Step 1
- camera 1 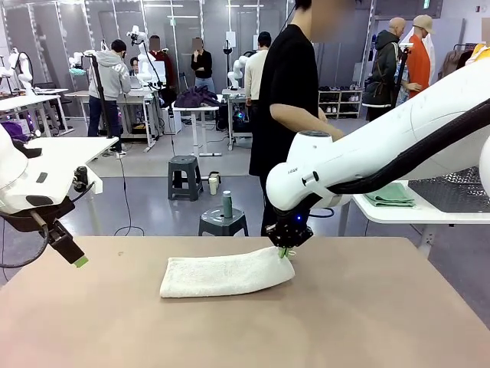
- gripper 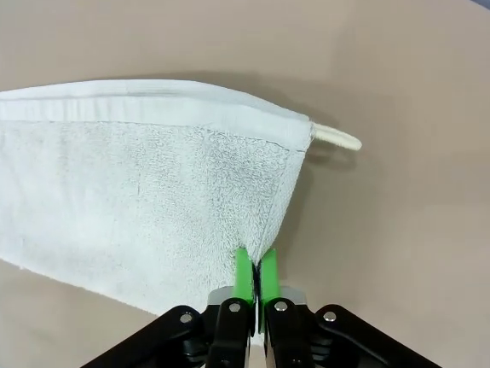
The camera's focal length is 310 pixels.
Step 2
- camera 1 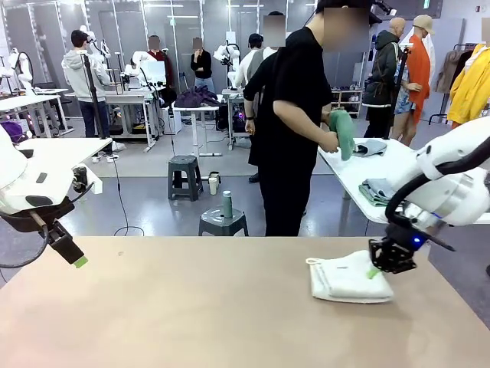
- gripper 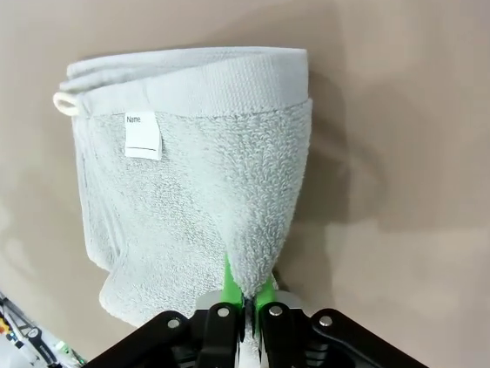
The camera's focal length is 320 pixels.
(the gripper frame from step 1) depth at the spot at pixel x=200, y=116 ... 17.8 cm.
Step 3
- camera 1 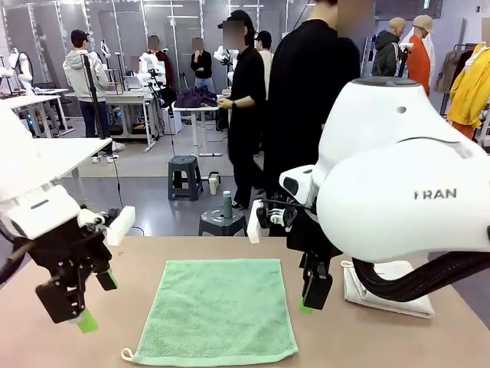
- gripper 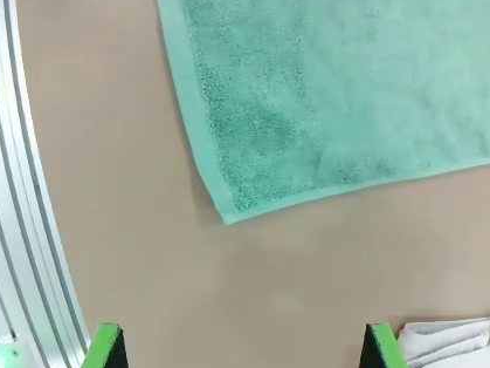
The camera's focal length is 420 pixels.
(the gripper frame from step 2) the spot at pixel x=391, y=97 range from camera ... 12.3 cm.
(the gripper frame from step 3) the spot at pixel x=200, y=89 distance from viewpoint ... 32.4 cm.
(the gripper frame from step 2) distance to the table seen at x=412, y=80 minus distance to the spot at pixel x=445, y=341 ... -3.7 cm.
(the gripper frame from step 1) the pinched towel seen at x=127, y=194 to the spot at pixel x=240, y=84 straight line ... 10.9 cm.
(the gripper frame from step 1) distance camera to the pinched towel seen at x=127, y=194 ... 21.0 cm.
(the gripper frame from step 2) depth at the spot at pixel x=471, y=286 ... 13.5 cm.
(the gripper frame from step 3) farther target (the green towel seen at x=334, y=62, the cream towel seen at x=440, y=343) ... The cream towel.
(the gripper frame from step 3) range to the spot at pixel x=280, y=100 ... 33.6 cm.
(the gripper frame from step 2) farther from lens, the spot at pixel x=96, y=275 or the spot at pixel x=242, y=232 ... The spot at pixel x=96, y=275.
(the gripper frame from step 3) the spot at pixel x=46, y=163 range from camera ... 31.2 cm.
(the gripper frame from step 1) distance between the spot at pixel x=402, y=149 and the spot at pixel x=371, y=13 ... 9.3 cm.
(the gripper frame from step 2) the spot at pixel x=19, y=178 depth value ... 30.4 cm.
